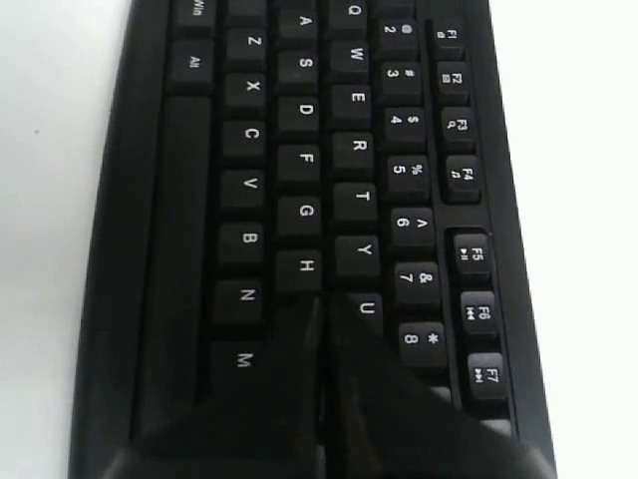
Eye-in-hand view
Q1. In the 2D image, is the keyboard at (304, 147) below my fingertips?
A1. No.

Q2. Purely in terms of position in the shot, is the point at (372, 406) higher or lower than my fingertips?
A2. The point at (372, 406) is lower in the shot.

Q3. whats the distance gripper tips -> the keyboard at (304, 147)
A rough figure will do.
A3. The keyboard is located 8 centimetres from the end effector's fingertips.

